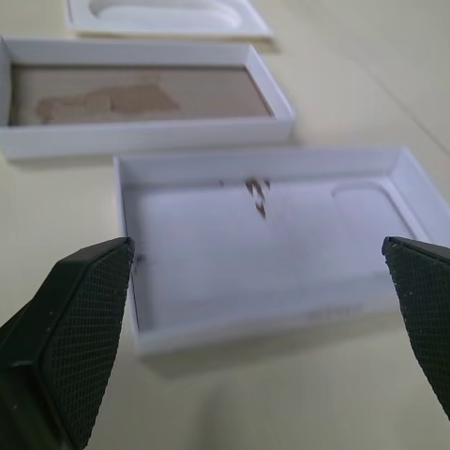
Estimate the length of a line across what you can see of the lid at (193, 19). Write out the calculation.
True size ≈ 16.9 cm
Edges: (67, 19), (262, 19)
Apparent size = 262 − 67 = 195 px
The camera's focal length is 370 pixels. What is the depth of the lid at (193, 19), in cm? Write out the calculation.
Distance = focal length × true size / apparent size = 370 × 16.9 / 195 = 32.1 cm
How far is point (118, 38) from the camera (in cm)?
29.4
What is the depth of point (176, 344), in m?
0.148
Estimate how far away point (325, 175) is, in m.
0.227
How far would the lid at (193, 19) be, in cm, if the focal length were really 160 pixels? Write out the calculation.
Distance = focal length × true size / apparent size = 160 × 16.9 / 195 = 13.9 cm
